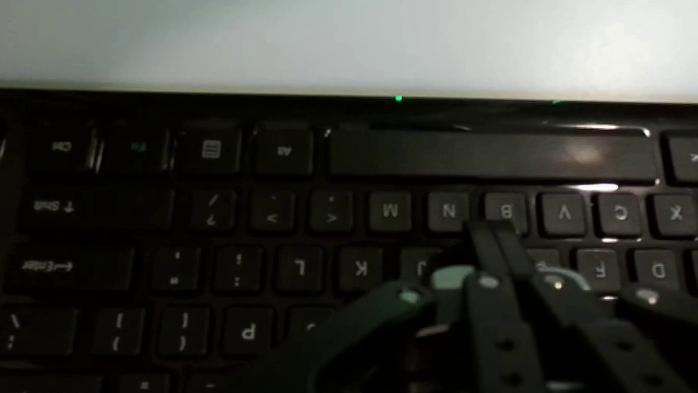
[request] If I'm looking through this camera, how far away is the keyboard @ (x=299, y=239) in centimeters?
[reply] About 18.3 cm.
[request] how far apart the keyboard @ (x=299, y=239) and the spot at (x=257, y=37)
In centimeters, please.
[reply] About 8.7 cm.
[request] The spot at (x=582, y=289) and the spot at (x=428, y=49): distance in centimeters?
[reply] About 12.5 cm.
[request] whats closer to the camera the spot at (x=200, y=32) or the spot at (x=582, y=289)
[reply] The spot at (x=582, y=289).
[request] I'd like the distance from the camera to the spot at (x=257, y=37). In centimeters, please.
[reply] About 22.1 cm.
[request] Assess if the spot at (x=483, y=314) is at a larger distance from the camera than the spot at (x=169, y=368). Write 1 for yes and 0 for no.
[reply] 0
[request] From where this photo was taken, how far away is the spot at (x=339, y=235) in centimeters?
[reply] About 18.2 cm.
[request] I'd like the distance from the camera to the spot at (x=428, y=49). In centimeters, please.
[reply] About 21.9 cm.
